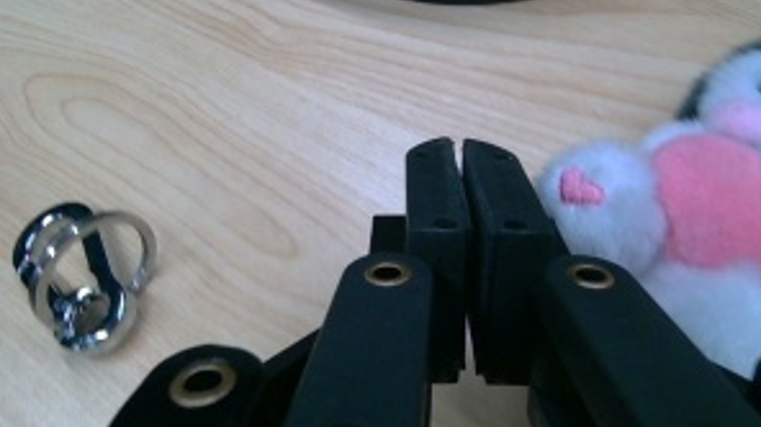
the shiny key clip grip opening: 3.4 cm
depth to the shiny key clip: 13.0 cm
